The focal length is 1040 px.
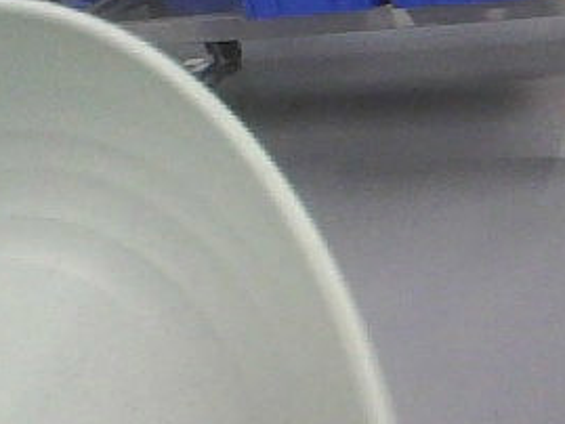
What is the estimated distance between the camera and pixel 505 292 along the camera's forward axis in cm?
188.6

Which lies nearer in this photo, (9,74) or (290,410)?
(290,410)

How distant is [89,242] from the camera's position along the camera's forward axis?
0.178 metres

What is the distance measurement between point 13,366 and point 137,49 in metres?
0.063

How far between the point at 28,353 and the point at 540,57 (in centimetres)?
273.4

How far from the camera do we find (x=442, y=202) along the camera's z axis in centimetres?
224.2

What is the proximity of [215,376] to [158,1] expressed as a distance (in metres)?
2.654

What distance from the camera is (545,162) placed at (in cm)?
227.1

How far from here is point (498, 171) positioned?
229.9 centimetres

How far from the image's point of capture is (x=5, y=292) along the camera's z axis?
18.6cm

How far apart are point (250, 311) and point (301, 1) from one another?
2231mm

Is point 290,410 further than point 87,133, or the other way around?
point 87,133

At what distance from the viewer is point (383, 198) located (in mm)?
2320

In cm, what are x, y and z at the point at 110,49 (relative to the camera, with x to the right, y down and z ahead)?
(-2.4, -2.3, 15.5)

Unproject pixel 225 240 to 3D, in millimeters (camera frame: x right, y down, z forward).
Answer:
(-8, 4, 156)

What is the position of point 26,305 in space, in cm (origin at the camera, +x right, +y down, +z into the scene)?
(-4.3, 1.6, 18.4)

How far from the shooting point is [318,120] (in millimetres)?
2786

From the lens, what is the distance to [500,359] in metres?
1.721

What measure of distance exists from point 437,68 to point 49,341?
109.74 inches
